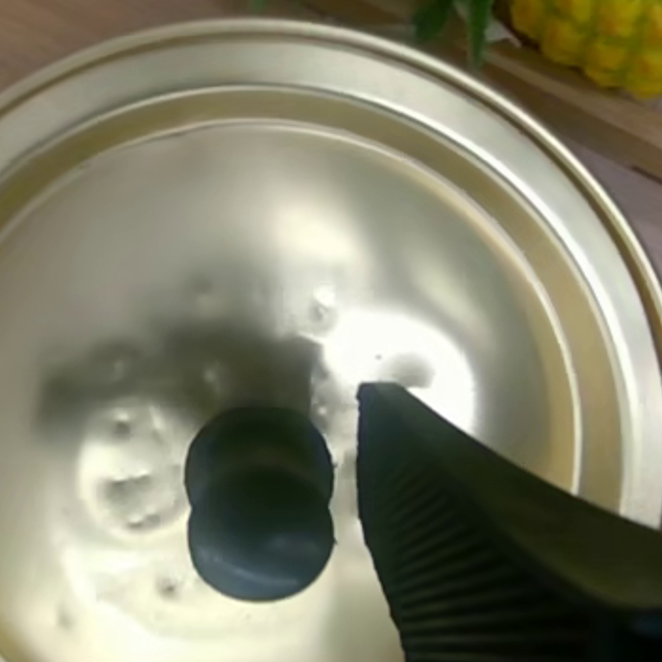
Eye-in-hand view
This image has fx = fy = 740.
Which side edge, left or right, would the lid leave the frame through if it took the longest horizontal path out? right
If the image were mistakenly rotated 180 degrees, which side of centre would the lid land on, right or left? right
